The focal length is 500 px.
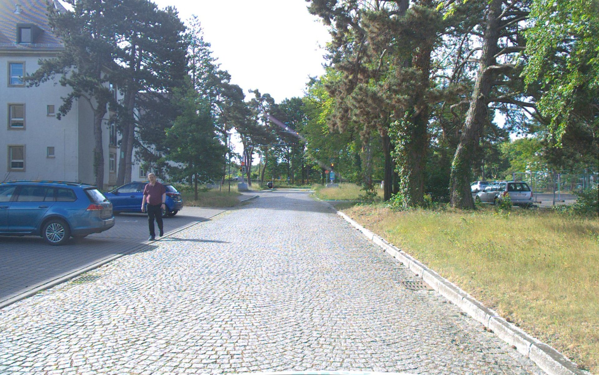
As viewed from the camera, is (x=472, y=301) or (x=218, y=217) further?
(x=218, y=217)

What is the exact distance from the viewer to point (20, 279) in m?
8.22

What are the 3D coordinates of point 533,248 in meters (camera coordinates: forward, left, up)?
(9.33, -4.25, -1.13)

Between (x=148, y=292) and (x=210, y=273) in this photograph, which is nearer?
(x=148, y=292)

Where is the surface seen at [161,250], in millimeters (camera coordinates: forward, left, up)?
(11436, 3249, -1432)

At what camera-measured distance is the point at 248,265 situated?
9.17 m

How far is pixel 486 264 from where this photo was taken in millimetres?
7800

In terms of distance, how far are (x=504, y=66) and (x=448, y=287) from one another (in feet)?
48.2

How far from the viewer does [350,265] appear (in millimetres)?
9424

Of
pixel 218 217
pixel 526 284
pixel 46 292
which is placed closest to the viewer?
pixel 526 284

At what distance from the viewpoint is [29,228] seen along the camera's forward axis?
12247mm

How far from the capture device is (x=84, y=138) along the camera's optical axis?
44937 millimetres

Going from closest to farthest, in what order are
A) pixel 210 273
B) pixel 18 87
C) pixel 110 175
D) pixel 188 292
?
pixel 188 292 → pixel 210 273 → pixel 18 87 → pixel 110 175

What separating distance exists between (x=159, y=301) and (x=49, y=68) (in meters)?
38.9

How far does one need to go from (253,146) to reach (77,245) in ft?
220

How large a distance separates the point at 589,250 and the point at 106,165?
48.4 meters

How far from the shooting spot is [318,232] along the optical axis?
15.3 m

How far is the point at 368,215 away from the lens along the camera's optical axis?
19.8 metres

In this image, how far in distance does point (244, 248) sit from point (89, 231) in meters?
4.06

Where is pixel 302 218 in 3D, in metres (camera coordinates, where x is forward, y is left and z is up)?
(20.66, 0.08, -1.34)

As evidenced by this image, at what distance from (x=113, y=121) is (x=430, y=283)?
143ft

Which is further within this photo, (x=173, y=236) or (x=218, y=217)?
(x=218, y=217)

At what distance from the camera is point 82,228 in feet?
40.7
